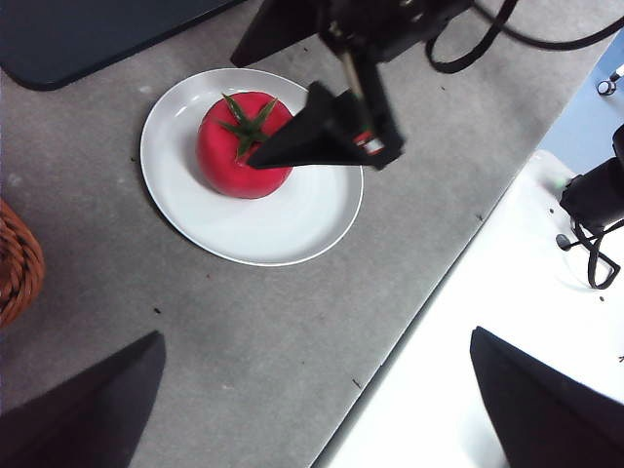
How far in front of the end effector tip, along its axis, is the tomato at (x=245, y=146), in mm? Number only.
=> 230
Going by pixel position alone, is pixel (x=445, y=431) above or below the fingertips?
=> below
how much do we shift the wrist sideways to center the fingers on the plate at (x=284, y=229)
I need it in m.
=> left: 0.031
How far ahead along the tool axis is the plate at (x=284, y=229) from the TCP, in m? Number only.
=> 0.245
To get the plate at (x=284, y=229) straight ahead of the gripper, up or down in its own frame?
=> down
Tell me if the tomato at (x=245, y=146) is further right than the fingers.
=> no
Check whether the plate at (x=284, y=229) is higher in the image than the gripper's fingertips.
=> yes
